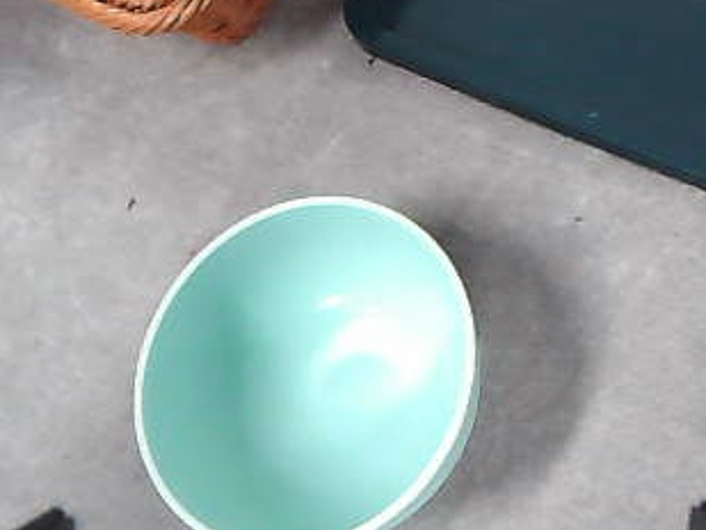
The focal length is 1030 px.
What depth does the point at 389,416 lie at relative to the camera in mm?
367

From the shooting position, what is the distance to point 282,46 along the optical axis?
0.46 meters

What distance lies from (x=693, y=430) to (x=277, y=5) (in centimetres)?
26.1

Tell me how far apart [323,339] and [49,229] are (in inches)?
6.09

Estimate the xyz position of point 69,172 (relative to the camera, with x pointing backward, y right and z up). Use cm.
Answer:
(-47.7, -12.9, 4.2)

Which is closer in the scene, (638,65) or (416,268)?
(416,268)

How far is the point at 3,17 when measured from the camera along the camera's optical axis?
535 millimetres

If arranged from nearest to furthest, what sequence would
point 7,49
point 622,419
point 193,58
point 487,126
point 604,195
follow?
point 622,419
point 604,195
point 487,126
point 193,58
point 7,49

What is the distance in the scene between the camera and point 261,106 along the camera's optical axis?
44.9 cm

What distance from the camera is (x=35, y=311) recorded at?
17.89 inches

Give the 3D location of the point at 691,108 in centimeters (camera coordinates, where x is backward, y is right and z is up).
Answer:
(-36.7, 12.1, 5.6)

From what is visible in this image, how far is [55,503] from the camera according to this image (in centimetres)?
41.4

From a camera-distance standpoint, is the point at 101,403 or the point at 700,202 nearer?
the point at 700,202

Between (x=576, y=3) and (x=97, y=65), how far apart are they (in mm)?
229

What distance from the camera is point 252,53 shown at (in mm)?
462

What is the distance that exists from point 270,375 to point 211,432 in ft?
0.12

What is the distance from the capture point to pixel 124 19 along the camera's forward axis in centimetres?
41.1

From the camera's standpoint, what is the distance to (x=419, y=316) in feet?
1.24

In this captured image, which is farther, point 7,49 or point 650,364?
point 7,49

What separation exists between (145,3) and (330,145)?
9.1 centimetres

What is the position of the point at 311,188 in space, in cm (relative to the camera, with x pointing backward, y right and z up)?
(-42.5, -1.7, 3.1)

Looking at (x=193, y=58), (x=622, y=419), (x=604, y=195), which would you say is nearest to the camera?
(x=622, y=419)

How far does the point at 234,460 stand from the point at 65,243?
15.7cm
